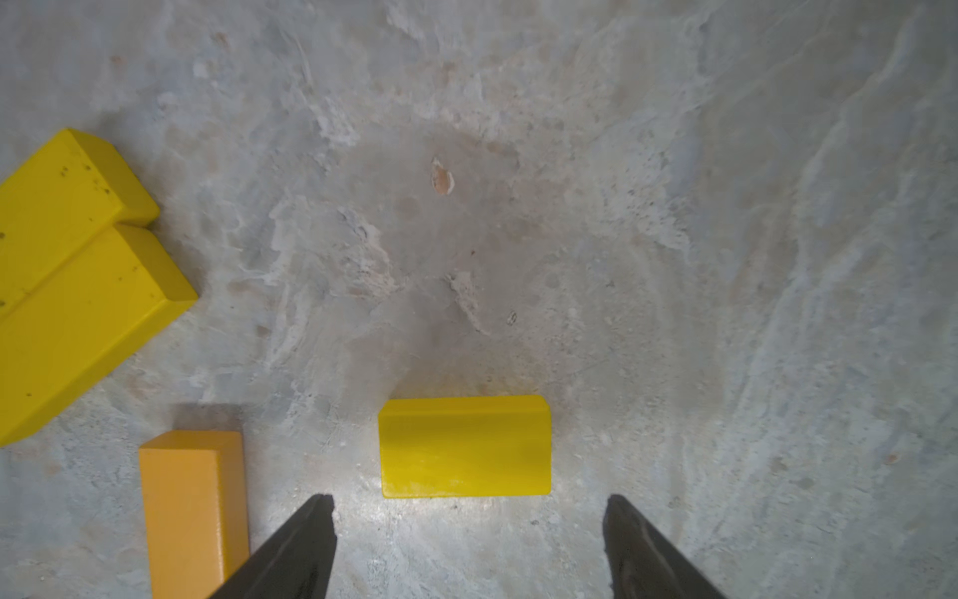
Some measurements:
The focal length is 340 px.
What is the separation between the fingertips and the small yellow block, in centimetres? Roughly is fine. 2cm
